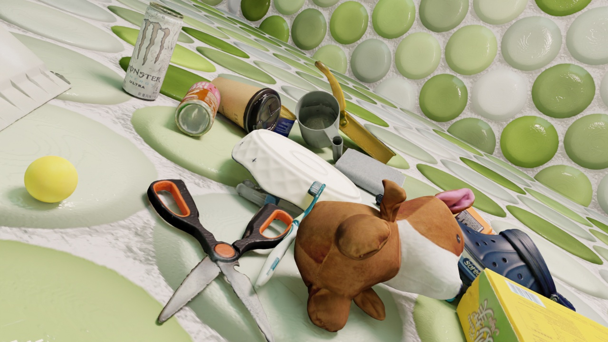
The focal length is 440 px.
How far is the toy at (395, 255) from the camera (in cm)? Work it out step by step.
Edge pixels: (294, 249), (464, 249)
Real size across the line of sight ≈ 16.6 cm
Size in pixels = 464 - 294 = 170 px
Distance = focal length * real size / size in pixels = 440 * 16.6 / 170 = 43.0 cm
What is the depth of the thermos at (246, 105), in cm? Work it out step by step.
Edge pixels: (211, 82), (280, 98)
Real size across the line of sight ≈ 13.0 cm
Size in pixels = sqrt((280 - 211)^2 + (98 - 82)^2) = 71 px
Distance = focal length * real size / size in pixels = 440 * 13.0 / 71 = 80.6 cm
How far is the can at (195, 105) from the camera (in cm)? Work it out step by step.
Edge pixels: (210, 82), (186, 134)
Real size across the line of sight ≈ 9.3 cm
Size in pixels = sqrt((210 - 186)^2 + (134 - 82)^2) = 57 px
Distance = focal length * real size / size in pixels = 440 * 9.3 / 57 = 71.8 cm
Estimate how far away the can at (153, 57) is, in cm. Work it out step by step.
Edge pixels: (168, 7), (136, 97)
Real size across the line of sight ≈ 15.4 cm
Size in pixels = sqrt((168 - 136)^2 + (97 - 7)^2) = 96 px
Distance = focal length * real size / size in pixels = 440 * 15.4 / 96 = 70.6 cm
